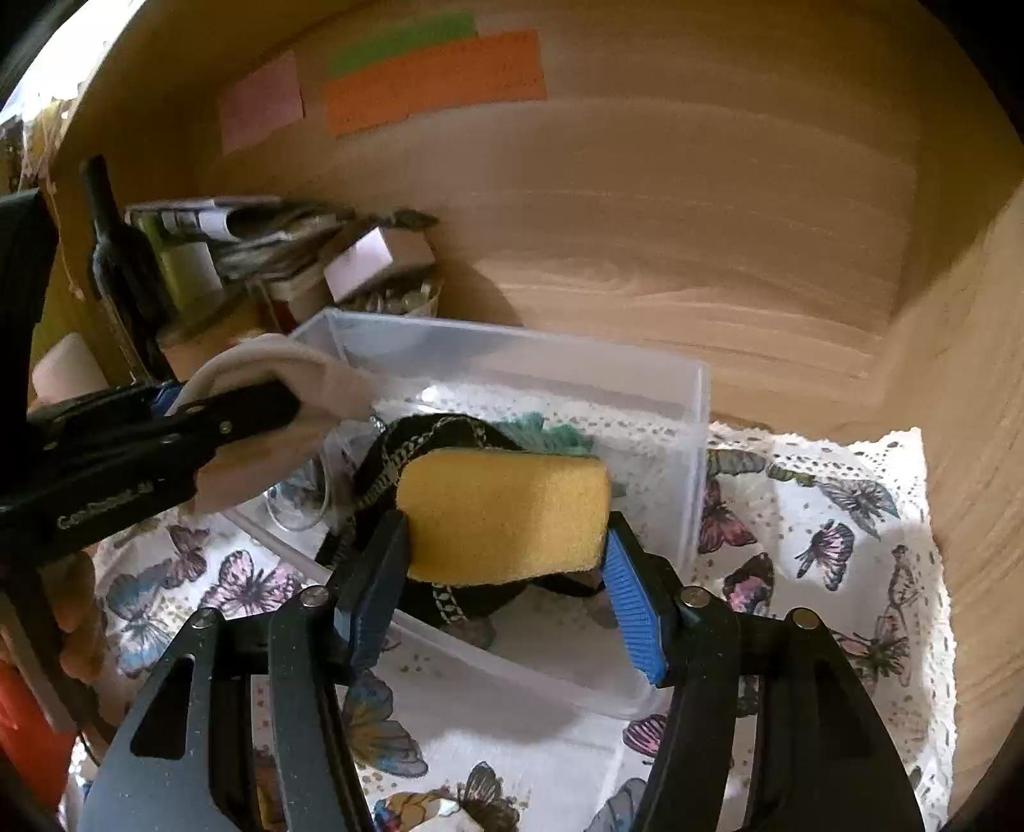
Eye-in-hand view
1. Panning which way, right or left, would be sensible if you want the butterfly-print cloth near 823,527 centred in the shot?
right
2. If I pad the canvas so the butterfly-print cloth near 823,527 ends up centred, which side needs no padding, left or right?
left
